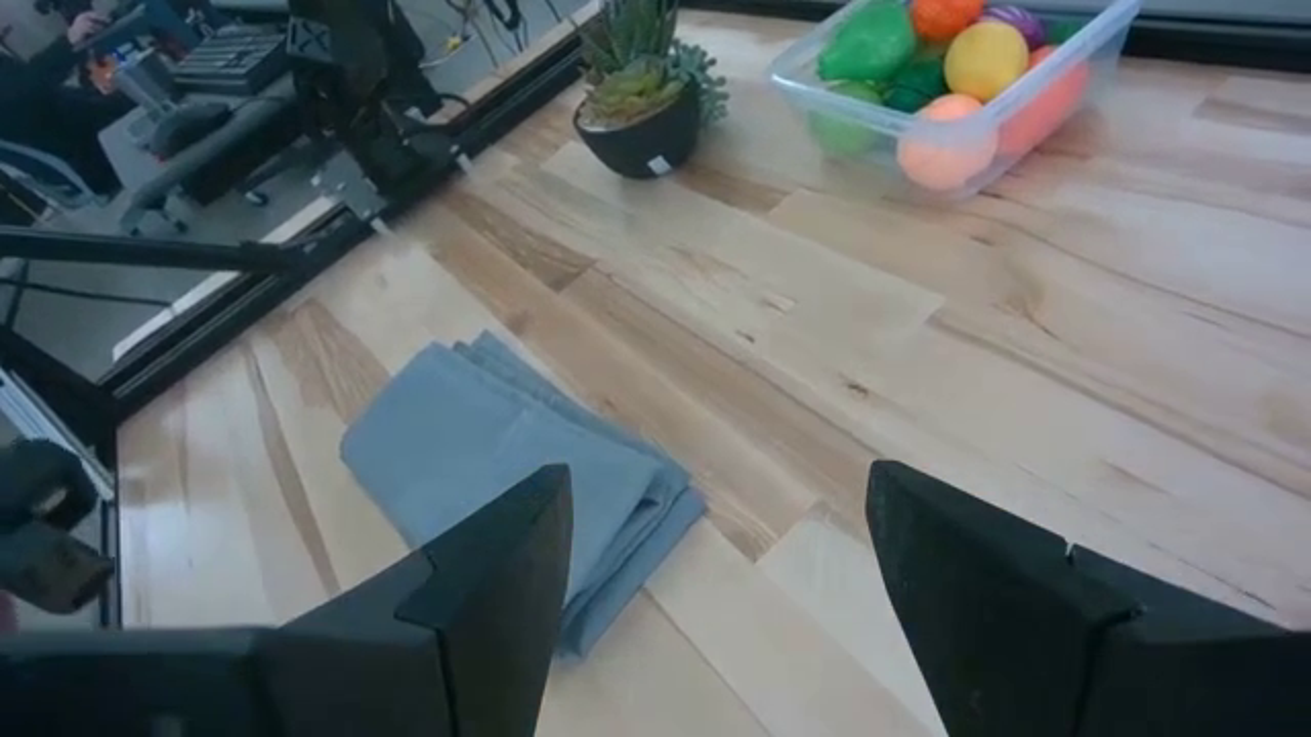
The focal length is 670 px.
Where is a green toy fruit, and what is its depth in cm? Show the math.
Location: (867, 52)
Edges: (830, 41), (914, 41)
Apparent span = 914 − 830 = 84 px
True span ≈ 5.3 cm
Depth = focal length × true span ÷ apparent span = 670 × 5.3 ÷ 84 = 42.3 cm
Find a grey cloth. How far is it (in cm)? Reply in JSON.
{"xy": [466, 422], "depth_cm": 41.4}
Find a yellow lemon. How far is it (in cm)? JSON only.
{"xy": [986, 64], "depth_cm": 37.1}
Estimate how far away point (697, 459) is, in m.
0.352
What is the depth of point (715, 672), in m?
0.279
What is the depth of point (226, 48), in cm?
110.1
